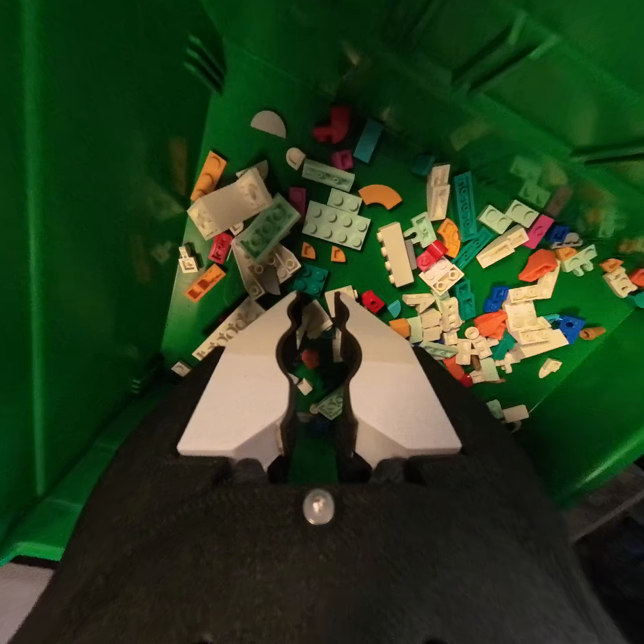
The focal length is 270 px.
[request] From this vantage point, how far off is the point at (154, 434) (millimeters)?
[reply] 67mm
[request] From this vantage point, how far off is the point at (39, 202) (millimeters)?
[reply] 67mm
[request] From this vantage point, how far off is the point at (556, 489) (millimeters)?
[reply] 175mm
[request] From this vantage point, how far off is the point at (30, 274) (millimeters)?
[reply] 73mm
[request] From this vantage point, how far off is the point at (40, 628) (millimeters)?
[reply] 39mm
[request] From this vantage point, how far off is the point at (42, 504) (millimeters)?
[reply] 112mm
[request] How far off is the point at (198, 281) from whoever took this picture (millimeters)?
[reply] 144mm
[request] How far is it from the point at (30, 274) over to the point at (42, 504) (millimeters)?
[reply] 104mm
